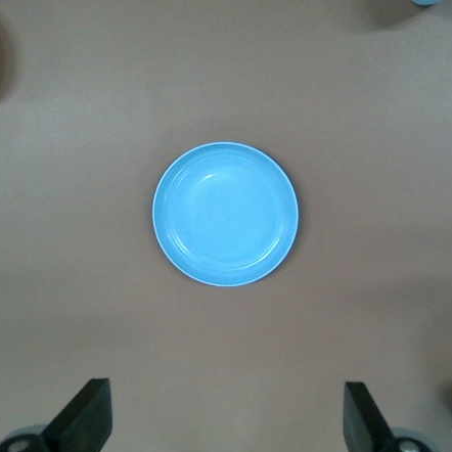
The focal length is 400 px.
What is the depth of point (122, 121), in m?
0.537
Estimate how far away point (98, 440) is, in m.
0.140
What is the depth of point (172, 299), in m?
0.593
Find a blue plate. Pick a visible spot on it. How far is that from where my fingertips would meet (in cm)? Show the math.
Where the fingertips would meet: at (231, 391), depth ≈ 16.4 cm
Blue plate: at (226, 204), depth ≈ 55.4 cm
Forward = object depth - fingertip depth = 55.4 - 16.4 = 39.0 cm
Right of the fingertips ≈ -3.2 cm
Down from the fingertips ≈ -12.0 cm
Straight-line distance = √(forward² + right² + down²) = √(39.0² + (-3.2)² + (-12.0)²) = 40.9 cm
